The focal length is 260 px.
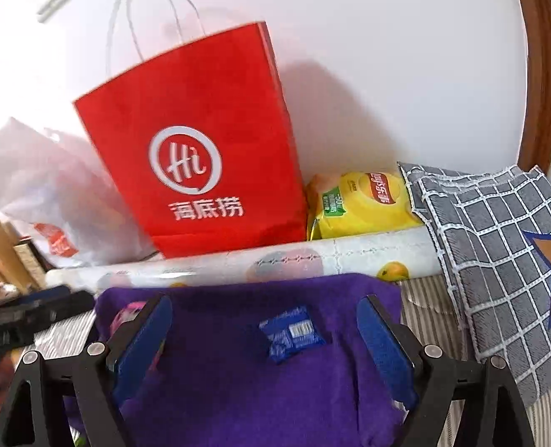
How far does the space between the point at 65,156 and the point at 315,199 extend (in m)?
0.368

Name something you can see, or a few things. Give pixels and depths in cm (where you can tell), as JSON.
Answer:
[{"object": "grey checked cushion", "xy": [502, 244]}, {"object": "small blue wrapped snack", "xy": [291, 338], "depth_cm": 23.1}, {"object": "red paper bag", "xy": [197, 143], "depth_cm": 23.9}]

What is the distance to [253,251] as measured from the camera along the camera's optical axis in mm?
293

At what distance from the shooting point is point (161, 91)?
20.1cm

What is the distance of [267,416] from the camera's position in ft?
0.604

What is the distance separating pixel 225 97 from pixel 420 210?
0.266m

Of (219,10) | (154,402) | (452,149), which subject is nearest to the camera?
(154,402)

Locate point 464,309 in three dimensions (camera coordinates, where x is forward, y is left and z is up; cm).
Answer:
(17.8, -17.3, -7.7)

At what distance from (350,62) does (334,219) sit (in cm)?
21.4

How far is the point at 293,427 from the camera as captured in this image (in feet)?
0.563

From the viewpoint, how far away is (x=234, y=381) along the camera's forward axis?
0.709ft

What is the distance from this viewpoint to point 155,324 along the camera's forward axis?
89 mm

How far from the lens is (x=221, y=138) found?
233 millimetres

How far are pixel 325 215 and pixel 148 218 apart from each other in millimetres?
232

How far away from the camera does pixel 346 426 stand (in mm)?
159

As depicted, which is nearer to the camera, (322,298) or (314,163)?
(322,298)

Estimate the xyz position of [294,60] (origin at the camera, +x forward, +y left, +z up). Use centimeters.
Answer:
(29.0, -2.8, 21.4)

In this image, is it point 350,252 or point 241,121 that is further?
point 350,252
